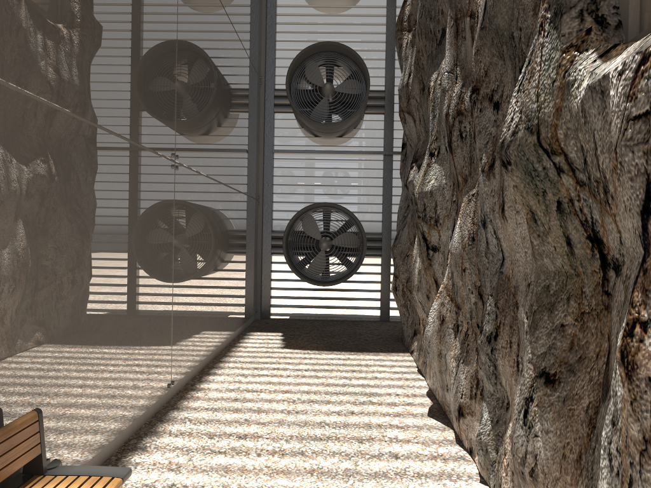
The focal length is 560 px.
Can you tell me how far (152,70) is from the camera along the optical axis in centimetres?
516

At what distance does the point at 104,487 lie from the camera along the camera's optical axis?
2943mm

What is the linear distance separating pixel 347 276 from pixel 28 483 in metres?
8.06

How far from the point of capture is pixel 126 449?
15.1 ft

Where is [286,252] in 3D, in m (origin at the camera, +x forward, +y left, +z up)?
(10.75, 0.75, -0.16)

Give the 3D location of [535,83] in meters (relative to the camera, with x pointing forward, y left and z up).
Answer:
(2.79, -1.04, 0.79)

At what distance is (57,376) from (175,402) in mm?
2527

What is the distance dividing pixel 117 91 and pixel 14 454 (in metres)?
2.74

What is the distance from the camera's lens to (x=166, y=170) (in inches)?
222

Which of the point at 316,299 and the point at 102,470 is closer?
the point at 102,470

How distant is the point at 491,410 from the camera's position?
13.7ft

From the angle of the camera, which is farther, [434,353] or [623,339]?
[434,353]

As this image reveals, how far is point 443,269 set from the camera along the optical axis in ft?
20.4

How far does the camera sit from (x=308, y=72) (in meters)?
11.2

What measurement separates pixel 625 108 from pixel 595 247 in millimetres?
893

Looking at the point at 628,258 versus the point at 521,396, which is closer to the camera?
the point at 628,258

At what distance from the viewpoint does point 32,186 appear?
3206 millimetres

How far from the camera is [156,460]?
14.4 feet

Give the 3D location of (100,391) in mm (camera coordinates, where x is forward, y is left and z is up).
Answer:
(4182, 1667, -1092)

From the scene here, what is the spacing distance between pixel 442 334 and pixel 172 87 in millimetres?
3689

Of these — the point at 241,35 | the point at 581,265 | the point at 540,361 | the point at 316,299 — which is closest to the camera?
the point at 581,265

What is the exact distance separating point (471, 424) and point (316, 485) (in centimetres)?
143

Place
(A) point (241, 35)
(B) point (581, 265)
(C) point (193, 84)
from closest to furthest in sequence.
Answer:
(B) point (581, 265)
(C) point (193, 84)
(A) point (241, 35)
